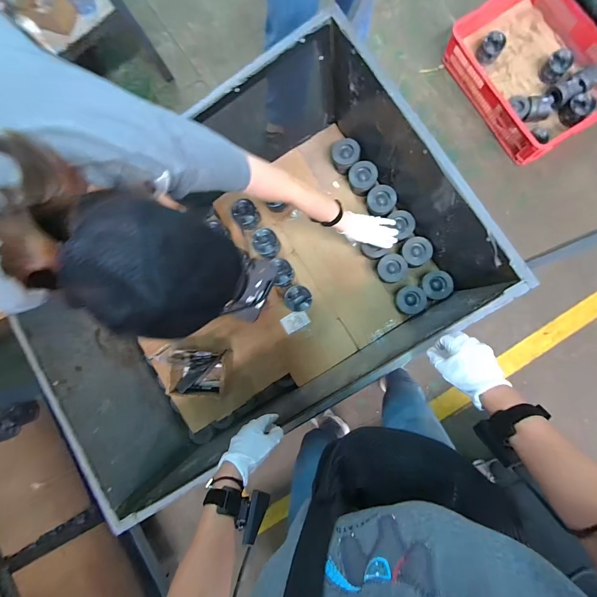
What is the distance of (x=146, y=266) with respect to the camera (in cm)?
31.9

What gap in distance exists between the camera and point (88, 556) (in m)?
1.234

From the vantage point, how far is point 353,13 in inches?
28.50

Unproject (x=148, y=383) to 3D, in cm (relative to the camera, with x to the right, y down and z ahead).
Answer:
(-52.8, 29.8, 110.1)

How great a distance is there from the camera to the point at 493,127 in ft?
4.093

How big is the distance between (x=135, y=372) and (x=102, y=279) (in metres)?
0.883

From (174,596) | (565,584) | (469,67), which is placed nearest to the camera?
(565,584)

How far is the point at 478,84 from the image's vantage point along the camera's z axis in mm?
1213

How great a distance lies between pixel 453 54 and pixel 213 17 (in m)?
1.123

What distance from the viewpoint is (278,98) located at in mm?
1274

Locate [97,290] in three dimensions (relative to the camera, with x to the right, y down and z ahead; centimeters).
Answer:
(-20.6, -0.8, 32.1)

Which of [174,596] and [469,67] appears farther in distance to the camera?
[469,67]

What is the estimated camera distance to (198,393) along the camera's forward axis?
3.465 ft

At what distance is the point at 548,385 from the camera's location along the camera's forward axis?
121.5 cm

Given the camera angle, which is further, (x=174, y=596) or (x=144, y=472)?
(x=144, y=472)

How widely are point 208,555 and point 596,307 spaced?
148.6 cm

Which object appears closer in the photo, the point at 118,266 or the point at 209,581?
the point at 118,266

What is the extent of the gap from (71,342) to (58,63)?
0.751 meters

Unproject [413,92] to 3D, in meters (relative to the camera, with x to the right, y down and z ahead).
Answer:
(0.511, -0.915, 1.395)

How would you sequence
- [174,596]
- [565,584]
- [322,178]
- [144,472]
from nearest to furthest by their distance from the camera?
[565,584] → [174,596] → [144,472] → [322,178]

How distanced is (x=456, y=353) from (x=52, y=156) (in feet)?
2.113

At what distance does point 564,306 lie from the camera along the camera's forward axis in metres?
1.169

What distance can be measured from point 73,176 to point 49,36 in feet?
4.546
